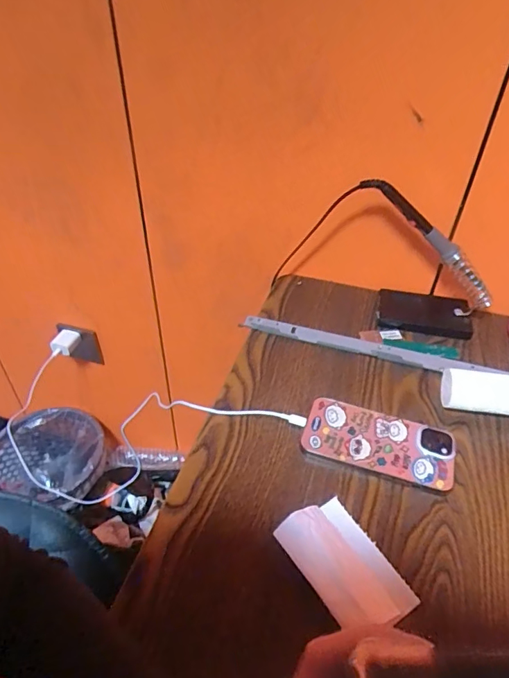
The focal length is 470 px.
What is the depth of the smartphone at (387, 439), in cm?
46.7
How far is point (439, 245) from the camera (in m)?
0.528
